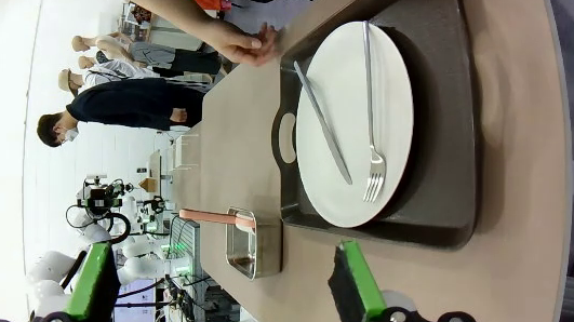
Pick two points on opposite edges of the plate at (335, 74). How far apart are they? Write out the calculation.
True span ≈ 24.3 cm
Edge pixels: (345, 227), (363, 32)
Span in the image = √((363 − 345)² + (227 − 32)²) = 196 px
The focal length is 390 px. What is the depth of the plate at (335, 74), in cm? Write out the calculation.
Depth = focal length × true span / span in the image = 390 × 24.3 / 196 = 48.4 cm
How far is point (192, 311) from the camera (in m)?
2.241
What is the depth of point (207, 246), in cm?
122.4
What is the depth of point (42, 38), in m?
4.182
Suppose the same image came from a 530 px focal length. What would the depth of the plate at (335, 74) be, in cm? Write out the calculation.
Depth = focal length × true span / span in the image = 530 × 24.3 / 196 = 65.7 cm
